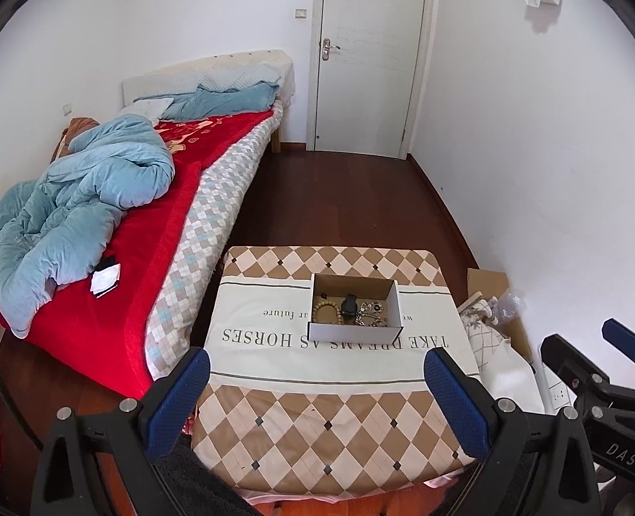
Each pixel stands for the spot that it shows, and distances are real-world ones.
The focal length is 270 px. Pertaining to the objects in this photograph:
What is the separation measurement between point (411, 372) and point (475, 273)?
2.266 ft

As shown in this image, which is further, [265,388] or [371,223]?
[371,223]

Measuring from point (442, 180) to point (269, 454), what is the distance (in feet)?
6.084

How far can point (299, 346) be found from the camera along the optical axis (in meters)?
0.504

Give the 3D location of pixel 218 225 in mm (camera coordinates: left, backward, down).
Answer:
(302, -767, -101)

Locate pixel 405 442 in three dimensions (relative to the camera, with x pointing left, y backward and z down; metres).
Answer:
(-0.157, -0.369, 0.324)

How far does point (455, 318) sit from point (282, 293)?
0.419 m

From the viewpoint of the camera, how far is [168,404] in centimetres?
6.9

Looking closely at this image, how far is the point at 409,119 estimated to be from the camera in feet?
6.646

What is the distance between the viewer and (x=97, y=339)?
429 mm

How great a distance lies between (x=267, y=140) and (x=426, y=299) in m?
1.248

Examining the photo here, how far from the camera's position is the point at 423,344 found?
0.514 m

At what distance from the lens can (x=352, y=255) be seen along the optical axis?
69.5cm

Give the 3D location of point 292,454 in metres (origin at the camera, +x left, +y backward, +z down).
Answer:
(0.041, -0.351, 0.325)

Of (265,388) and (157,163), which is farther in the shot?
(157,163)

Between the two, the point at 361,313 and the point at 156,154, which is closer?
the point at 361,313

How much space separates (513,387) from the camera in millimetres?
639

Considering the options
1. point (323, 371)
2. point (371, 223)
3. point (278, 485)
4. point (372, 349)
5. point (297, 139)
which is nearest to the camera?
point (278, 485)

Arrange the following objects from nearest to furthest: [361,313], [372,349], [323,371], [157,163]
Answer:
[323,371], [372,349], [361,313], [157,163]

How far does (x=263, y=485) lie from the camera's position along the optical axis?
1.002 ft

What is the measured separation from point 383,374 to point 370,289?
0.188 m

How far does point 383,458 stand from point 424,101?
2.365 meters

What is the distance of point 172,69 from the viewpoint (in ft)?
5.168
